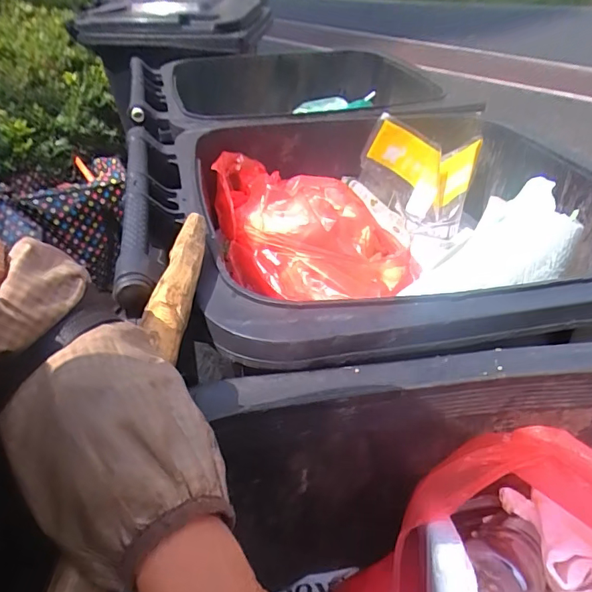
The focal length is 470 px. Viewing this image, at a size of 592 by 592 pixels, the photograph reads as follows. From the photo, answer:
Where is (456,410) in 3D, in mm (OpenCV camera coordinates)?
(137, 97, 402)

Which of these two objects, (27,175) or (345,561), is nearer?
(345,561)

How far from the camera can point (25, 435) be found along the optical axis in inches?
9.43

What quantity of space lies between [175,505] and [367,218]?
57.4 centimetres

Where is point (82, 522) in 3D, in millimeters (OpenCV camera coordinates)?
(-101, 107, 222)

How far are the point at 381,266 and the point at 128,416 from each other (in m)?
0.492

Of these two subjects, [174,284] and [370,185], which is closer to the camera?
[174,284]

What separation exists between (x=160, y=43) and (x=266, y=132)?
62.9 cm

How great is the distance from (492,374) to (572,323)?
0.124 meters

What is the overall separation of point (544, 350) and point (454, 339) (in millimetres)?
75

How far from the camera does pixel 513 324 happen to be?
43.6cm

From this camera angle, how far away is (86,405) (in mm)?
242

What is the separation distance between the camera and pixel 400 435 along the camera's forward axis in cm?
41.8

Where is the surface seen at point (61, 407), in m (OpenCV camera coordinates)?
(-0.120, 0.057, 0.242)

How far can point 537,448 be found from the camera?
0.291 metres

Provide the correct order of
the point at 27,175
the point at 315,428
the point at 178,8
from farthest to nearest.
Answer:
the point at 27,175, the point at 178,8, the point at 315,428

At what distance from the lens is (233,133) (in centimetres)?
74.8

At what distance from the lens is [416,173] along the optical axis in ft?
2.851

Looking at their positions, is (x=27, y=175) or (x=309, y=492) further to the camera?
(x=27, y=175)

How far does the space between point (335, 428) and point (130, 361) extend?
0.632 feet

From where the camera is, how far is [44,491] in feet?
0.755

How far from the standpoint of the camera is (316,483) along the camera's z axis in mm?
440

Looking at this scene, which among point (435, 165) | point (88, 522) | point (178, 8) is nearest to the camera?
point (88, 522)
